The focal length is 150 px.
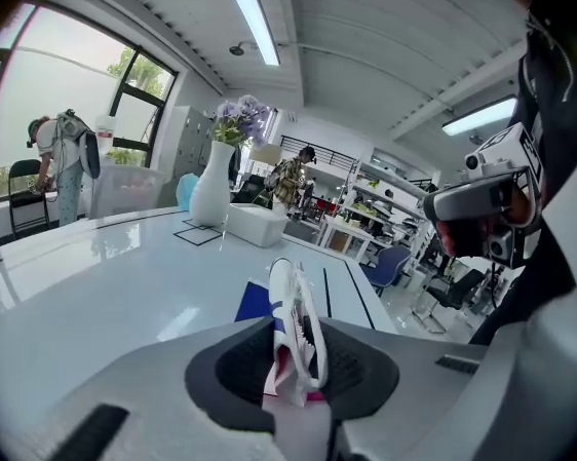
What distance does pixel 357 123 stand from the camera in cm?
274.9

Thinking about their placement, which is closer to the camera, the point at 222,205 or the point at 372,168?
the point at 222,205

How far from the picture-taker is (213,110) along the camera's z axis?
288.7 cm

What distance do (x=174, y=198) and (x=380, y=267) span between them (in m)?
3.030

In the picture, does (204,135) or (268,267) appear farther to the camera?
(204,135)

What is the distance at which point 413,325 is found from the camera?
1457 mm

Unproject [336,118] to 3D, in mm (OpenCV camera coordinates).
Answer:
(976, -2321, 2787)

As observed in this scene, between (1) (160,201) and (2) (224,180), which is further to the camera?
(1) (160,201)

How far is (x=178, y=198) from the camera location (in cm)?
42.7

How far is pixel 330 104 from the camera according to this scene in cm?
264.8

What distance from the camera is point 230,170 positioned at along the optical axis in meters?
3.953

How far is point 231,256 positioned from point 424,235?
383.7 cm

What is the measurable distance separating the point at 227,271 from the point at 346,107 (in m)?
3.636

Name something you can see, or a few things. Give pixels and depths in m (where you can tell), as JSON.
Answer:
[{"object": "flat dark-blue packet", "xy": [256, 301]}, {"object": "crumpled white wrapper", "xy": [291, 307]}, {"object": "white vase", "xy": [212, 191], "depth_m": 0.341}, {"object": "white square box", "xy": [256, 224], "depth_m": 0.345}]

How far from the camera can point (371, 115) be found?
248.5 cm

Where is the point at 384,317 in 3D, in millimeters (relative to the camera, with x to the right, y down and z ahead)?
(175, 156, 232)

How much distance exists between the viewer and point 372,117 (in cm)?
253.5

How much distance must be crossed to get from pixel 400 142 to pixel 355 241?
7.785ft
